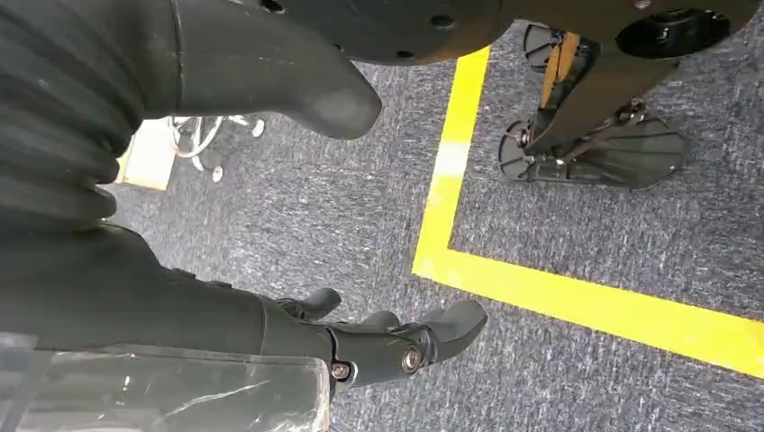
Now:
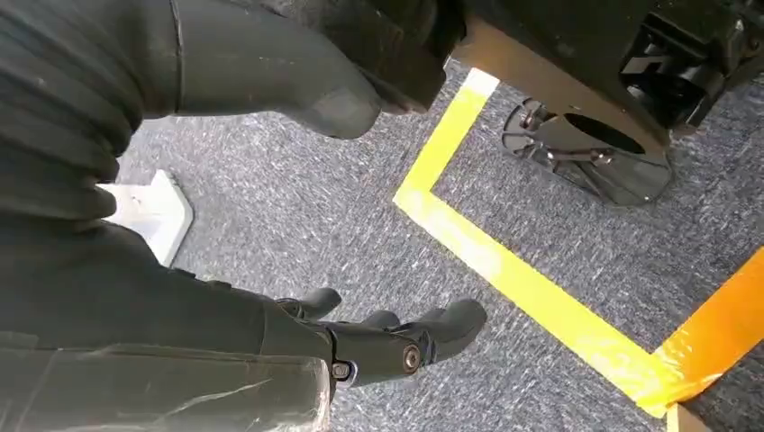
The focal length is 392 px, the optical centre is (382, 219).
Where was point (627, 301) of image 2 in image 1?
[711, 277]
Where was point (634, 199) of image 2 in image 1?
[660, 174]
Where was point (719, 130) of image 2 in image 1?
[704, 86]
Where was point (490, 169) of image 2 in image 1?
[501, 203]
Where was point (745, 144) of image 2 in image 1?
[736, 87]
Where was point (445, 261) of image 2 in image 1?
[493, 313]
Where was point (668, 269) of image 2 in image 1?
[733, 227]
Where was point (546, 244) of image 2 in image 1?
[592, 252]
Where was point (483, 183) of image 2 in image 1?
[499, 219]
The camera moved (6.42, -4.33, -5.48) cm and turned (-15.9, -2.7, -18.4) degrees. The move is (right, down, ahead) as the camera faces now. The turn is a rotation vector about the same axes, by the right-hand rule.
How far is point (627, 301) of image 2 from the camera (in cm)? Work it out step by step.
In image 1: (711, 277)
Lens distortion: small
Corrected for the turn = (711, 277) rotated by (15.9, 2.7, 18.4) degrees = (711, 274)
Shift in x = 711 - 627 = 84 px
Pixels from centre = 711 - 382 = 329 px
Depth = (focal length * move right - pixels from centre * move ahead) / shift = (392 * 6.42 - 329 * (-5.48)) / 84 = (2516.64 - (-1802.92)) / 84 = 4319.56 / 84 = 51.4 cm
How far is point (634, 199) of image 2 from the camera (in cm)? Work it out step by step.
In image 1: (660, 174)
Lens distortion: small
Corrected for the turn = (660, 174) rotated by (15.9, 2.7, 18.4) degrees = (719, 159)
Shift in x = 719 - 634 = 85 px
Pixels from centre = 719 - 382 = 337 px
Depth = (focal length * move right - pixels from centre * move ahead) / shift = (392 * 6.42 - 337 * (-5.48)) / 85 = (2516.64 - (-1846.76)) / 85 = 4363.4 / 85 = 51.3 cm
